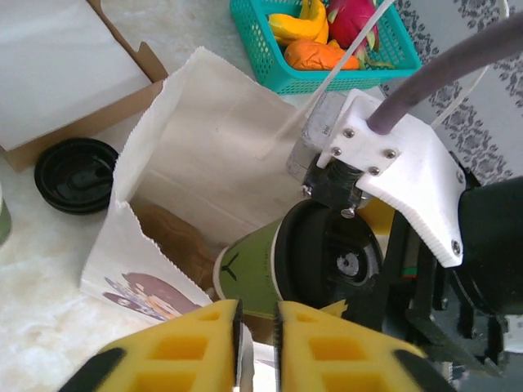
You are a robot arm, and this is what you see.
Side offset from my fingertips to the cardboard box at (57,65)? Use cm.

left by 25.2 cm

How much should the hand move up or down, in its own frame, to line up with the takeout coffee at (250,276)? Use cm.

down by 7.1 cm

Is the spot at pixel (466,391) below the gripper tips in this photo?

yes

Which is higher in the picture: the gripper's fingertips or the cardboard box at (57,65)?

the cardboard box at (57,65)

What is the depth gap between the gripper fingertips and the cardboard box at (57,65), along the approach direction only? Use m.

0.359 m

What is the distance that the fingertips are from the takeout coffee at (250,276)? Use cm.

12.6 cm

